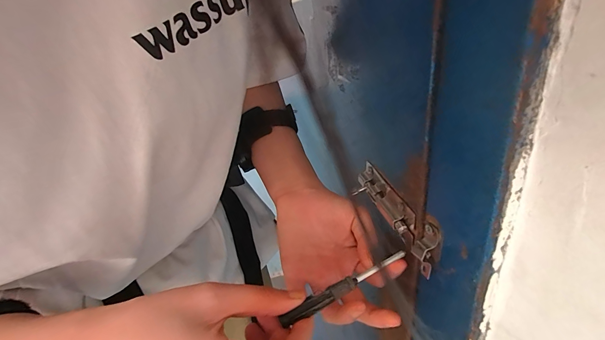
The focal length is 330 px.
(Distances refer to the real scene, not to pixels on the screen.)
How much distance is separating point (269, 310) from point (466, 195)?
0.424 feet

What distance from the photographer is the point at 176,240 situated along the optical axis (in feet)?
0.908

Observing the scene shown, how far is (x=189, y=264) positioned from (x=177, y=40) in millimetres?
228

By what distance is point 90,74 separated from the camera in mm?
165

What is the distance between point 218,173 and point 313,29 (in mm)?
232

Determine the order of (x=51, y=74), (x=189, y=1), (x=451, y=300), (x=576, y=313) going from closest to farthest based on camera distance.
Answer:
(x=576, y=313), (x=51, y=74), (x=189, y=1), (x=451, y=300)

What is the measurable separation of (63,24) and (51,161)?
2.61 inches

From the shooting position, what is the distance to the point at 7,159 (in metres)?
0.151

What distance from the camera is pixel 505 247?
166 millimetres

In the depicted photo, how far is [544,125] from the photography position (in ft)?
0.439

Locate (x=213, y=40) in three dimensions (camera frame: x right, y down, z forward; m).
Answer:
(-0.056, -0.081, 0.203)

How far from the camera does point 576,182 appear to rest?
0.410ft

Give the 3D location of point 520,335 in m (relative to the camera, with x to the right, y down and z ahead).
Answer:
(0.113, 0.086, 0.170)

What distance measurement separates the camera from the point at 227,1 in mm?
206

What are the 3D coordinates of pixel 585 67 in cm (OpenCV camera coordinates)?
(9.9, -3.6, 11.4)

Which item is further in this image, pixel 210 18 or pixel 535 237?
pixel 210 18

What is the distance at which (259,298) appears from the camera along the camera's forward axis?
0.639ft

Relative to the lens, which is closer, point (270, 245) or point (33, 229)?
point (33, 229)

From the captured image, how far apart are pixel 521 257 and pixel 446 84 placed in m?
0.094

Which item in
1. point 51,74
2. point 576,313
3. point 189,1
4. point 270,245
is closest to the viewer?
point 576,313

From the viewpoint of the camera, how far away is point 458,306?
7.82 inches

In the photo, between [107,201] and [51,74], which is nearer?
[51,74]

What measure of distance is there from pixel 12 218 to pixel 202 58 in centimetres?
12.8
